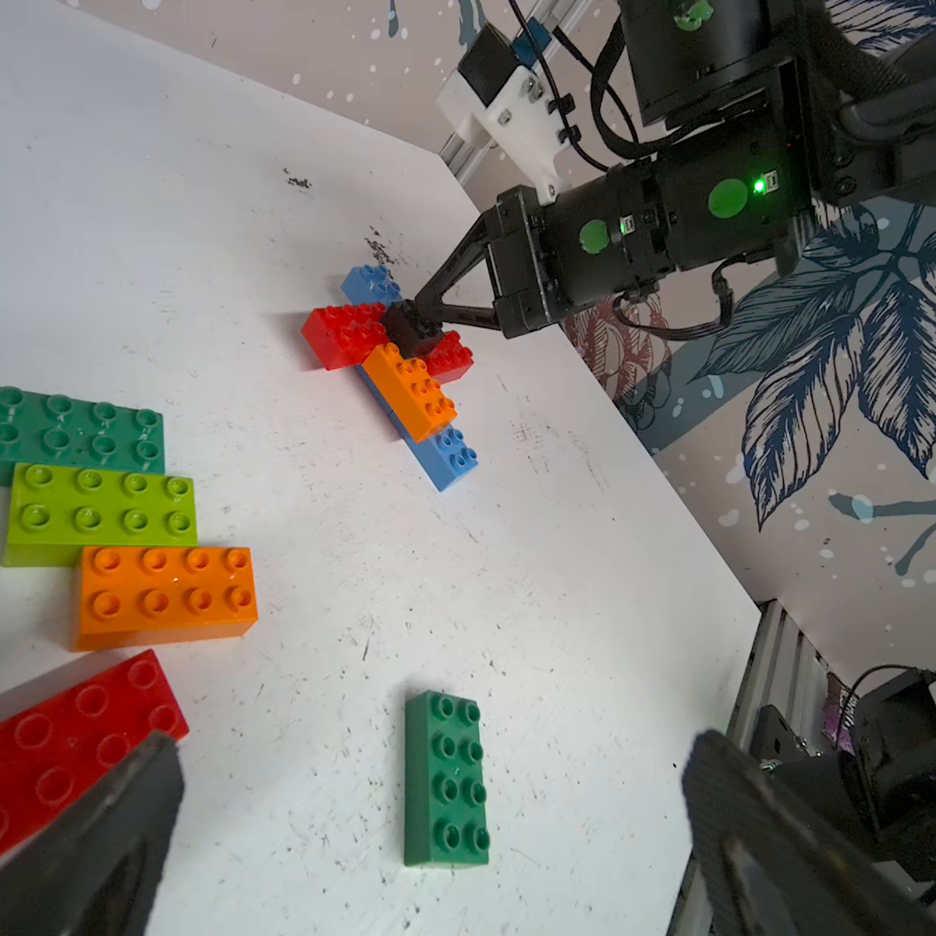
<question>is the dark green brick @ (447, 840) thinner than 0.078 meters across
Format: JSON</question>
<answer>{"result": true}</answer>
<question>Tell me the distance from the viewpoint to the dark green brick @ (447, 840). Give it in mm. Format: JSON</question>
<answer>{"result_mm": 224}</answer>
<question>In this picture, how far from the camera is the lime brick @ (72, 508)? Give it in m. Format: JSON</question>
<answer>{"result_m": 0.200}</answer>
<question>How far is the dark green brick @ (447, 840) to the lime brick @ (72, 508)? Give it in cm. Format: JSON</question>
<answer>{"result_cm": 19.8}</answer>
